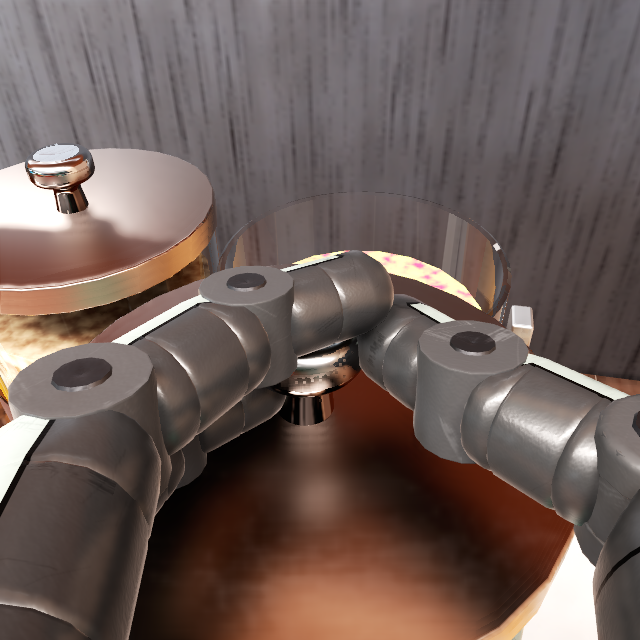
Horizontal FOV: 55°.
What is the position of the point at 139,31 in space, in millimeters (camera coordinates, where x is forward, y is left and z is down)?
(1788, 525, -839)

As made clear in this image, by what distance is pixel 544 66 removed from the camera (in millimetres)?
1611

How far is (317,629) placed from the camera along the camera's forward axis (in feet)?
0.323

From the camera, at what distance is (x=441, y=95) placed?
5.624 ft

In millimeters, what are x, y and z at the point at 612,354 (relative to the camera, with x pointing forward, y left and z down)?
(2131, -1014, 120)

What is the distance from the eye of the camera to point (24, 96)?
2.004 m

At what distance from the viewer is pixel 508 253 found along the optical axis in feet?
6.480

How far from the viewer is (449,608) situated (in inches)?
3.99

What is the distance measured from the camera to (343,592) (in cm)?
10.3

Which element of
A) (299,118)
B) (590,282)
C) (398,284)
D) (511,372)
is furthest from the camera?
(590,282)

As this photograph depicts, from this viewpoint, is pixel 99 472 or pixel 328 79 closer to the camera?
pixel 99 472

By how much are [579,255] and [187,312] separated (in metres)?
2.023

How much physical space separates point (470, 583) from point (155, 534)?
5.6 cm

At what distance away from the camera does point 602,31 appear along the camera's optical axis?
1533 millimetres

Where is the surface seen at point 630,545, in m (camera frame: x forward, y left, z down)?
(0.068, -0.034, 0.025)

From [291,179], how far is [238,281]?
1.931 meters

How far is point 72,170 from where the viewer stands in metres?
0.241

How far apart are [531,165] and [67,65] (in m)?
1.441

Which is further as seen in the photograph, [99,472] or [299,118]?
[299,118]

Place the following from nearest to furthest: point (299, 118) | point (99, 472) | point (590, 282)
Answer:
point (99, 472), point (299, 118), point (590, 282)

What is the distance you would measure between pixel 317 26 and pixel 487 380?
177.2 cm

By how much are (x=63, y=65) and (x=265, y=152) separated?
26.64 inches

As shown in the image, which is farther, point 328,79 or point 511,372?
point 328,79
